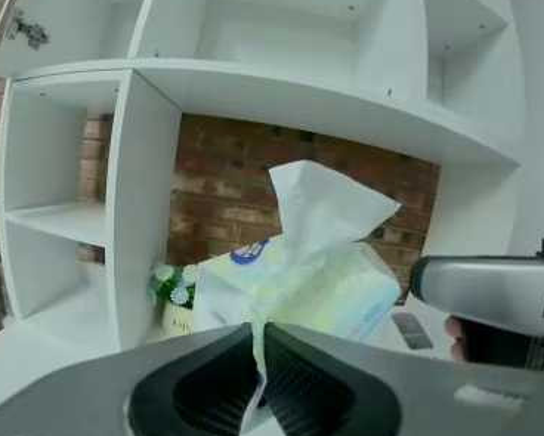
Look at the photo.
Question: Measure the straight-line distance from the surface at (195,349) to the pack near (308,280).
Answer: 7.0 cm.

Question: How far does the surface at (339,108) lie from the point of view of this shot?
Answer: 32.2 cm.

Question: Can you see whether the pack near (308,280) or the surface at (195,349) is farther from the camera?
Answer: The pack near (308,280).

